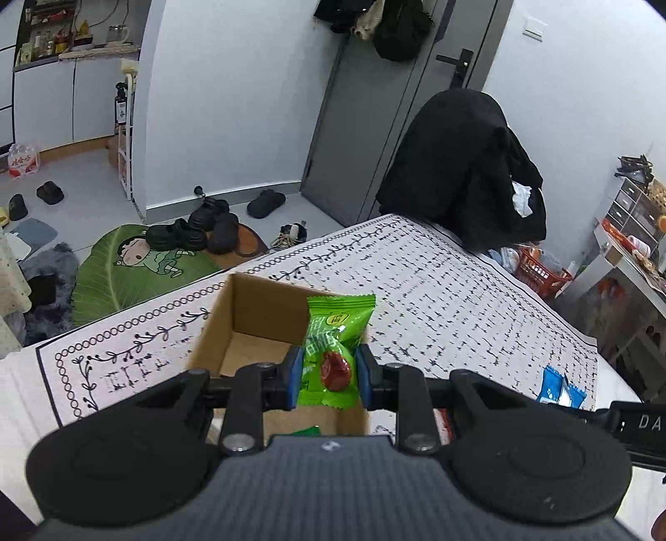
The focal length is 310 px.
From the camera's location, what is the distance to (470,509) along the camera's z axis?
38 millimetres

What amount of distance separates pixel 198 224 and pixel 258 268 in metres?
0.852

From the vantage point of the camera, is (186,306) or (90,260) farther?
(90,260)

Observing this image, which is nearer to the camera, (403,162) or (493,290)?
(493,290)

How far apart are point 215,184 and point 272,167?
1.073ft

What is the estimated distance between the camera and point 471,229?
0.650m

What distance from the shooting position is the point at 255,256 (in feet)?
3.945

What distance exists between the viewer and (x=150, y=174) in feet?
3.497

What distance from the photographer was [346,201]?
5.076 feet

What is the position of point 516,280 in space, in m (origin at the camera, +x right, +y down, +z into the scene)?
(0.442, 0.006, 0.637)

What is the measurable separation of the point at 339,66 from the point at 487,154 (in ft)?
3.648

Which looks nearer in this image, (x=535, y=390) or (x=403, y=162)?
(x=535, y=390)

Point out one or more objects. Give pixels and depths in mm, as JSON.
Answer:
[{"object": "black garment", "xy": [462, 167], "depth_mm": 607}, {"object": "open cardboard box", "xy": [250, 329], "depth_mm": 363}, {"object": "green snack packet", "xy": [333, 333], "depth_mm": 145}, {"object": "tabletop", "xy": [458, 291], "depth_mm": 551}, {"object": "green leaf-shaped floor mat", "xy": [125, 271], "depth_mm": 935}]

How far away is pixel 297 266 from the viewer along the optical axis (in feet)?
1.617

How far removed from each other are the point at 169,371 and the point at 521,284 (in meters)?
0.713

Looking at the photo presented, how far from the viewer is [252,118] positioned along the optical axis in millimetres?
1238

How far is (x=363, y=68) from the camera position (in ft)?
4.013

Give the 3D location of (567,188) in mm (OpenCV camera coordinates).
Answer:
(820, -308, 802)
